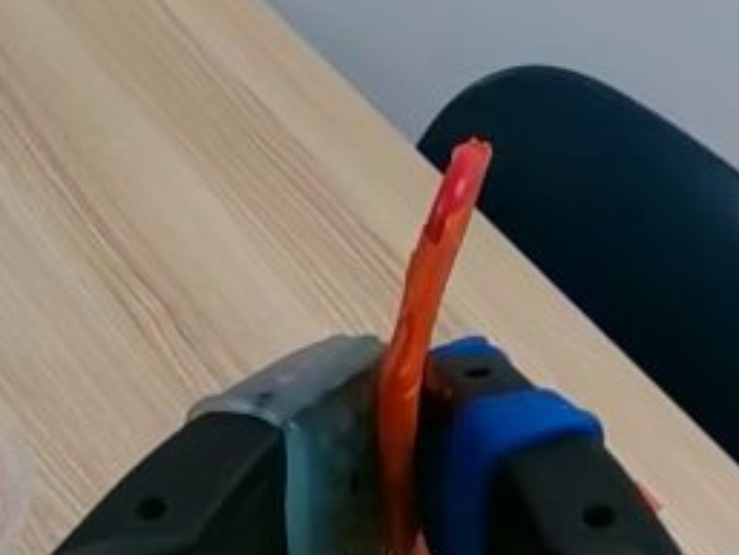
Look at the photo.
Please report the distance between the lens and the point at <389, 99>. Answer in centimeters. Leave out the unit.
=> 104.7
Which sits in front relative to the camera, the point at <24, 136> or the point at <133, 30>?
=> point at <24, 136>
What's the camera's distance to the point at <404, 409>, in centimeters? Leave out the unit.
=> 11.9
